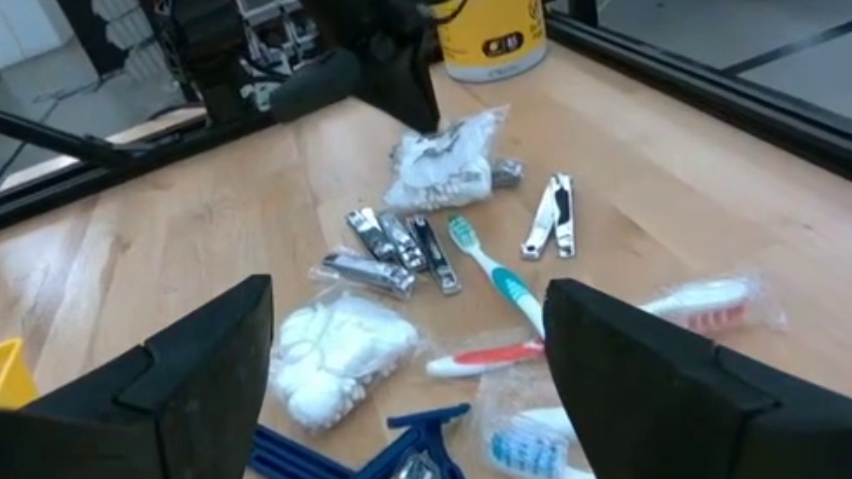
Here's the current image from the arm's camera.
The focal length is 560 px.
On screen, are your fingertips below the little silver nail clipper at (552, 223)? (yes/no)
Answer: Yes.
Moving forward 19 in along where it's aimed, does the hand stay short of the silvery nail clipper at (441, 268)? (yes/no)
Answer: No.
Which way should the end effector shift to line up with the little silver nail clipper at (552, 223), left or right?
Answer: Right, no doubt.
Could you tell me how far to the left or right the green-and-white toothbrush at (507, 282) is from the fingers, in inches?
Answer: Around 3.1 in to the right.
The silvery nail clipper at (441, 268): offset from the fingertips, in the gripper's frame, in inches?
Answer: In the end effector's own frame, reaching the silvery nail clipper at (441, 268) takes a move of 1.9 in to the right, 4.4 in down and 8.9 in forward.
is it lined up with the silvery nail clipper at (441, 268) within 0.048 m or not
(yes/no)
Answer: No.
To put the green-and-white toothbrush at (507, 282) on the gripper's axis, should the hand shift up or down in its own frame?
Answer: Move down.
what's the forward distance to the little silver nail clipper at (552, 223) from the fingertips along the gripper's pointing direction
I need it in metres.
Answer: 0.238 m from the fingertips.
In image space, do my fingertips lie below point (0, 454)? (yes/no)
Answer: No.
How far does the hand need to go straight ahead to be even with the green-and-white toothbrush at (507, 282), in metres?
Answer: 0.186 m from the fingertips.
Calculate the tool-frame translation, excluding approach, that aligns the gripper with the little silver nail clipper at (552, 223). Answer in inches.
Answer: Move the gripper 4.7 in to the right and 3.4 in down.
